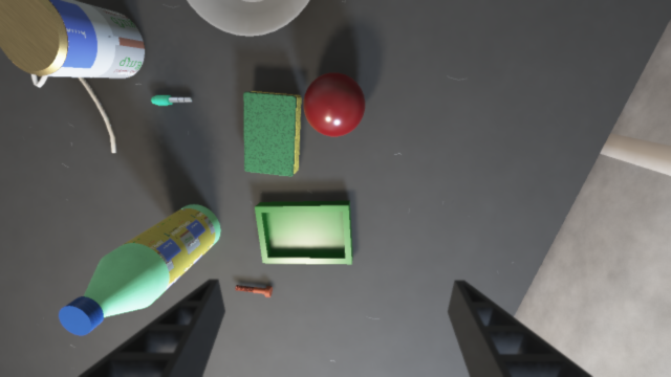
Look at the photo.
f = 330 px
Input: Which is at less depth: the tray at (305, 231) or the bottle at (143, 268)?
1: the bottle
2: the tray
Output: 1: the bottle
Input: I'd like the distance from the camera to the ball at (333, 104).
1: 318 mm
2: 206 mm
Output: 1: 318 mm
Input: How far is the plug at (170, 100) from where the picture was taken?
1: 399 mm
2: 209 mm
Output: 1: 399 mm
